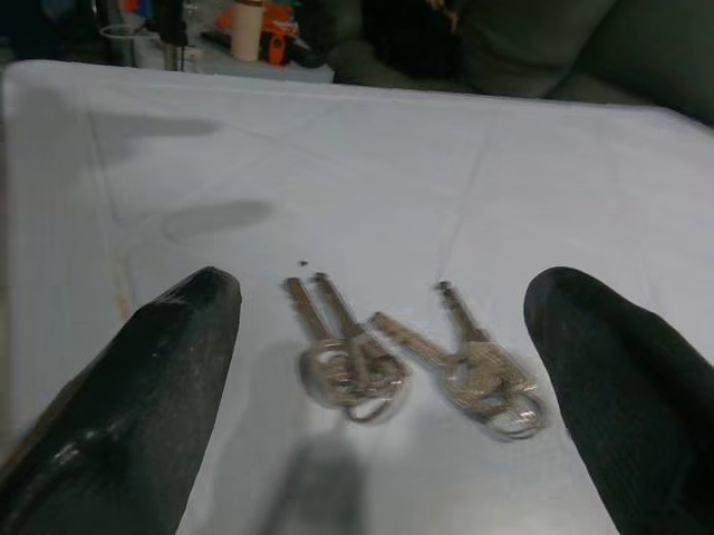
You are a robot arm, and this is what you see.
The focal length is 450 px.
**Question:** Is the keys at (402, 366) more distant from the camera than 60 mm? (Y/N)
**Answer:** Y

**Question:** How far is pixel (254, 178) from where the picture was taken? In mm, please. Reply in plain English.
**Answer:** I'd say 228 mm.

**Question:** Where along the depth axis is pixel (451, 369), counting from the camera? In mm, please. Reply in plain English.
**Answer:** 160 mm, roughly.

**Question:** Who is nearer to the camera, pixel (409, 429) or pixel (144, 275)? Reply in plain English.
**Answer:** Going with pixel (409, 429).

**Question:** I wonder if pixel (395, 147) is further away from the camera than pixel (601, 331). (Y/N)
**Answer:** Y

**Question:** What depth would a depth sensor at the camera report for pixel (193, 299)? In mm, please. Reply in plain English.
**Answer:** I'd say 79 mm.

